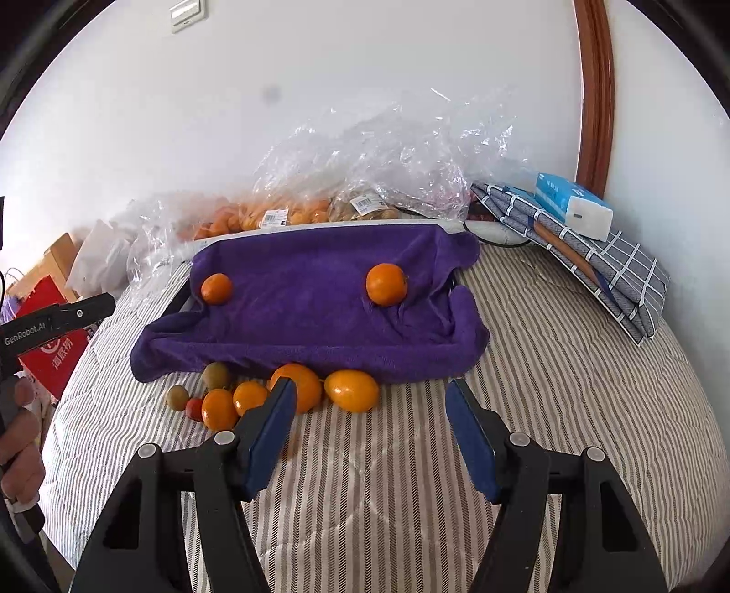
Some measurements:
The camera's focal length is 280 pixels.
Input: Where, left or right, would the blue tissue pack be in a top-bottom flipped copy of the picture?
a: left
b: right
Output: b
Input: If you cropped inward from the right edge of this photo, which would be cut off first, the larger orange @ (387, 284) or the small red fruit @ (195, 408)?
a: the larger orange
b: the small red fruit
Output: a
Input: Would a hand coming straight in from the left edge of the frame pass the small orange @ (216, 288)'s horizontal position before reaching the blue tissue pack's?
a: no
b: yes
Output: b
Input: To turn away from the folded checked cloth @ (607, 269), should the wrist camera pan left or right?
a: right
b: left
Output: b
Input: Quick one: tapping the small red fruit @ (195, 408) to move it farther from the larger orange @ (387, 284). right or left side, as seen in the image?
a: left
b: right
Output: b
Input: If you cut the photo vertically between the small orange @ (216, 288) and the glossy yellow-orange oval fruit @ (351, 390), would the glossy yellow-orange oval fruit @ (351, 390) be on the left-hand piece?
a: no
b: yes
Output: a
